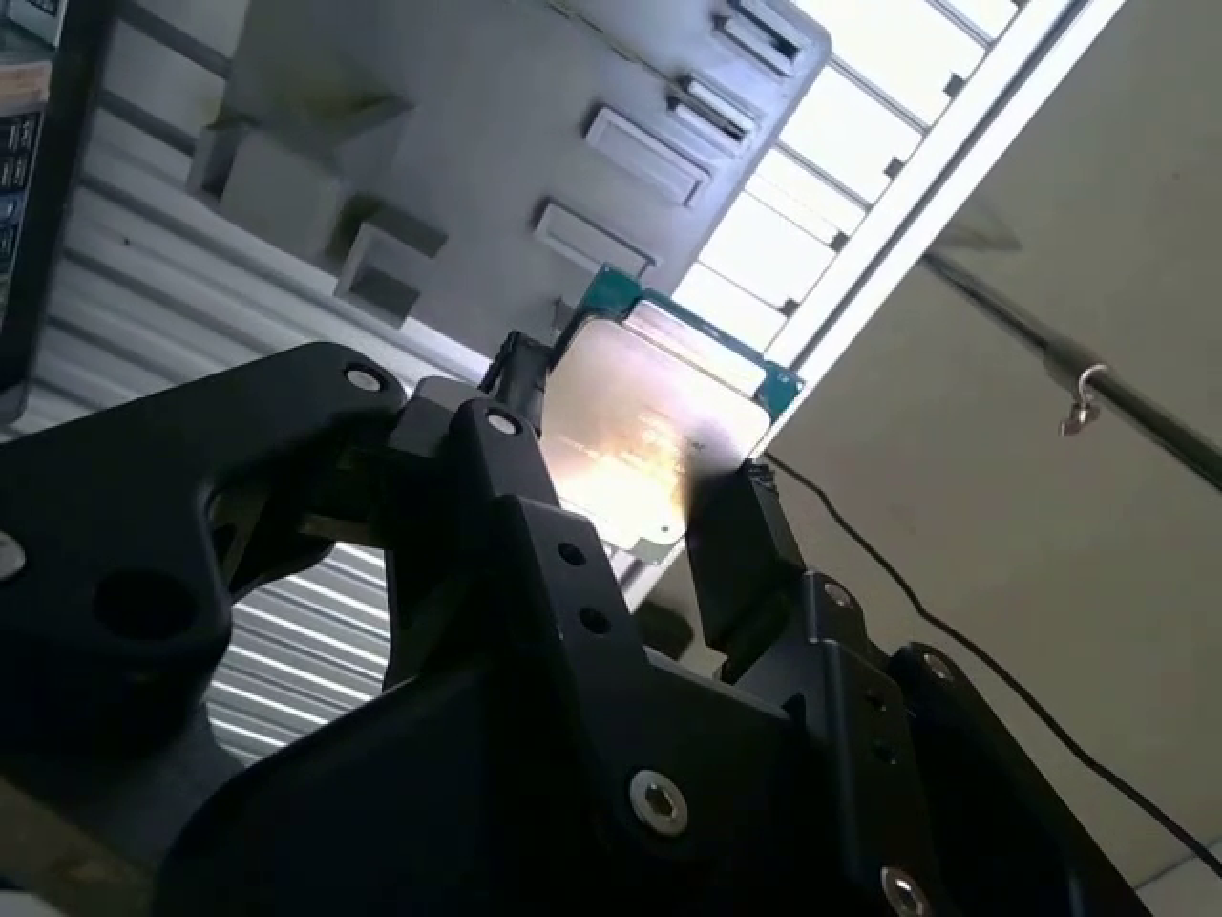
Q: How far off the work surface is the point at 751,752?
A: 12.2 inches
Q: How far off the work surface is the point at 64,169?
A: 0.8 inches
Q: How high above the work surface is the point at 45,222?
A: 0.8 inches
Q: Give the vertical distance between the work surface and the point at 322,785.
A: 12.8 inches
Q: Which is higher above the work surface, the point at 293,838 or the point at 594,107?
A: The point at 293,838
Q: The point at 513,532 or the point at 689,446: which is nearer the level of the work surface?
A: The point at 689,446
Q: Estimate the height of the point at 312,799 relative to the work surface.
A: 12.9 inches
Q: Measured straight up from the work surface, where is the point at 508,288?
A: 0.0 inches
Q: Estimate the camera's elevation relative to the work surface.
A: 14.2 inches
